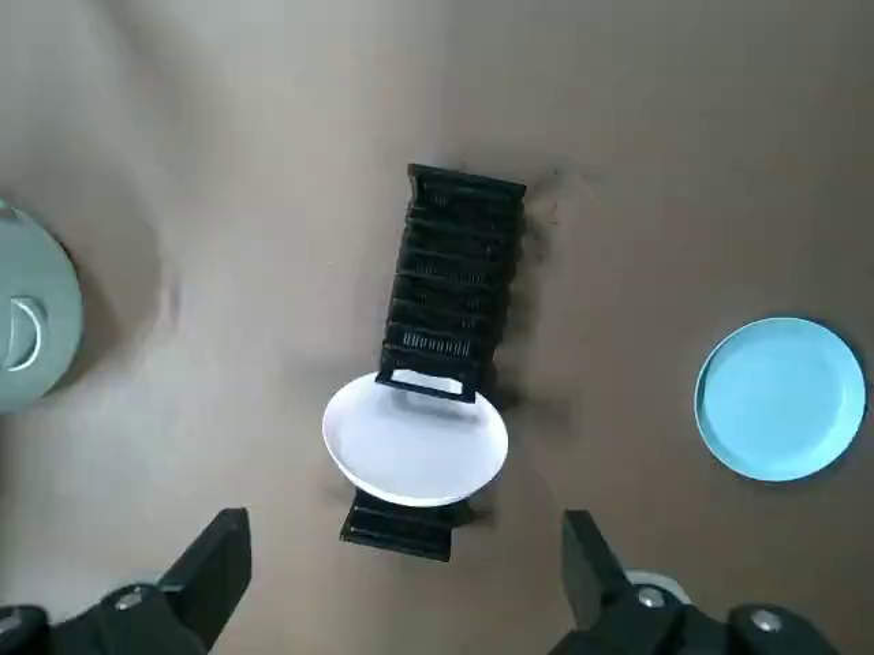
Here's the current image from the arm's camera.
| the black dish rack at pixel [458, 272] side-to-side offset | Right 1.1 inches |
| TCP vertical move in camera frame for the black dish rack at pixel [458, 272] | Up |
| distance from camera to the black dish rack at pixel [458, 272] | 22.6 inches |
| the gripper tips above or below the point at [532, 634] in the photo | Above |
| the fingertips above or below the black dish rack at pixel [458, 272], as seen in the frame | Below |
